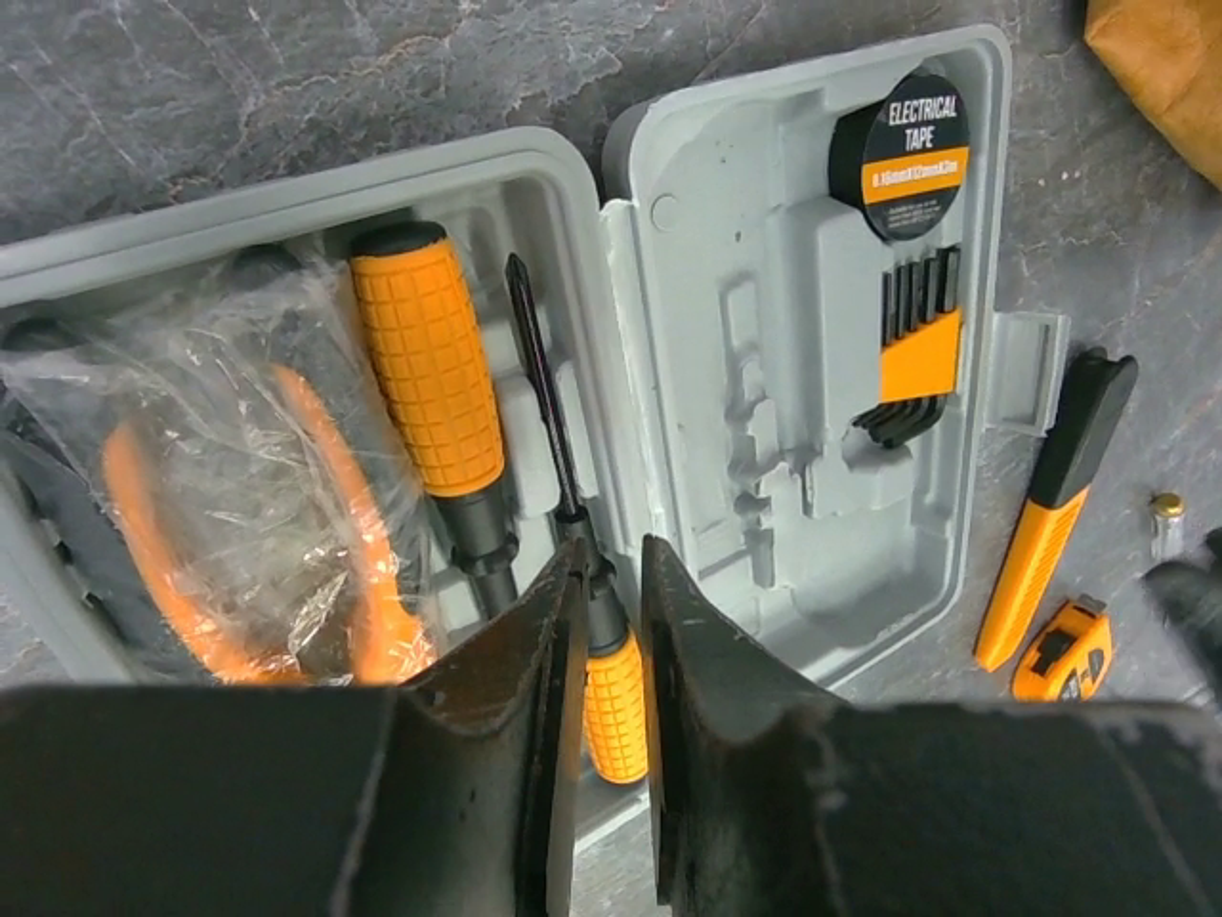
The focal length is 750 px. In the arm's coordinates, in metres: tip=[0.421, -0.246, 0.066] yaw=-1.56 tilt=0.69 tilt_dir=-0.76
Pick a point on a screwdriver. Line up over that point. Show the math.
Screwdriver: pixel (417, 310)
Going straight down, the gripper lands at: (538, 494)
Offset right in the image ~ -0.025 m
Offset up in the image ~ 0.047 m
Image right, in the arm's axes = (cos(yaw), sin(yaw)) = (cos(-1.56), sin(-1.56)) = (0.011, -1.000)
Image up, in the arm's axes = (-sin(yaw), cos(yaw)) = (1.000, 0.011)
Move = offset right * image right + offset up * image up = -0.025 * (0.011, -1.000) + 0.047 * (1.000, 0.011) = (0.047, 0.026) m
New position = tip + move = (0.421, -0.246) + (0.047, 0.026) = (0.468, -0.220) m
Distance to move = sqrt(0.047**2 + 0.026**2) = 0.054 m
Lined up to begin with (within 0.02 m)? 0.054 >= 0.02, so no
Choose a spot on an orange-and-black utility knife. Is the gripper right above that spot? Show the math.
Orange-and-black utility knife: pixel (1096, 386)
Going straight down, the gripper lands at: (538, 494)
Offset right in the image ~ 0.250 m
Offset up in the image ~ -0.013 m (measured parallel to the ground, though from here the point appears above the landing spot)
Image right, in the arm's axes = (cos(yaw), sin(yaw)) = (cos(-1.56), sin(-1.56)) = (0.011, -1.000)
Image up, in the arm's axes = (-sin(yaw), cos(yaw)) = (1.000, 0.011)
Move = offset right * image right + offset up * image up = 0.250 * (0.011, -1.000) + (-0.013) * (1.000, 0.011) = (-0.010, -0.250) m
New position = tip + move = (0.421, -0.246) + (-0.010, -0.250) = (0.411, -0.496) m
Distance to move = sqrt((-0.010)**2 + (-0.250)**2) = 0.250 m
Lined up (within 0.02 m)? 0.250 >= 0.02, so no
